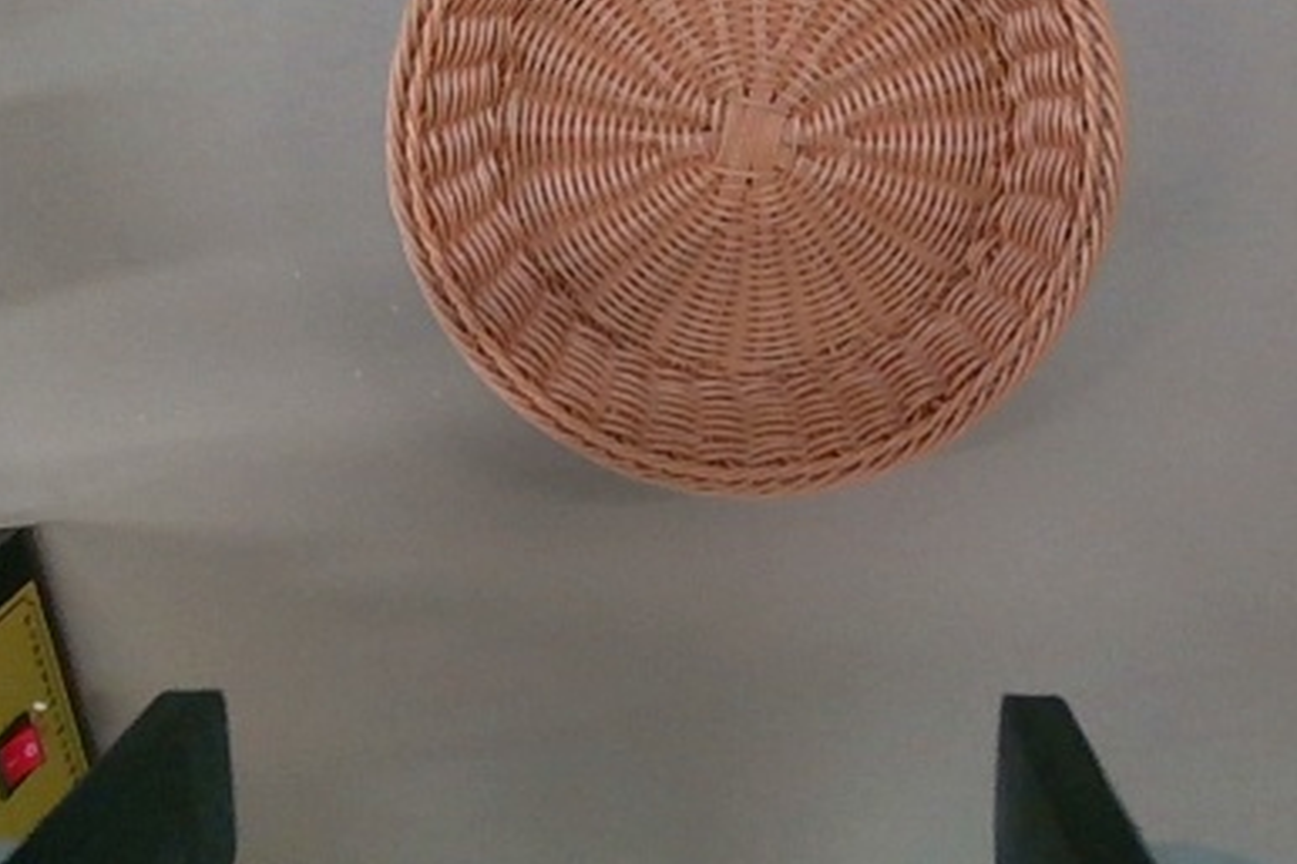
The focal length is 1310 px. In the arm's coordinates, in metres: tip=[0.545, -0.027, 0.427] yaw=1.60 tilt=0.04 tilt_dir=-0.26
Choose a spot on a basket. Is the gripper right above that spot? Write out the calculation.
Basket: at (761, 75)
Where the gripper would land: (699, 221)
Gap right in the image: about 0.028 m
Gap up in the image: about 0.062 m
Image right, in the arm's axes = (cos(yaw), sin(yaw)) = (cos(1.60), sin(1.60)) = (-0.029, 1.000)
Image up, in the arm's axes = (-sin(yaw), cos(yaw)) = (-1.000, -0.029)
Move = gap right * image right + gap up * image up = 0.028 * (-0.029, 1.000) + 0.062 * (-1.000, -0.029) = (-0.063, 0.026) m
New position = tip + move = (0.545, -0.027) + (-0.063, 0.026) = (0.482, -0.001) m
Distance to move = sqrt((-0.063)^2 + 0.026^2) = 0.068 m
Lined up (within 0.02 m)? 0.068 >= 0.02, so no
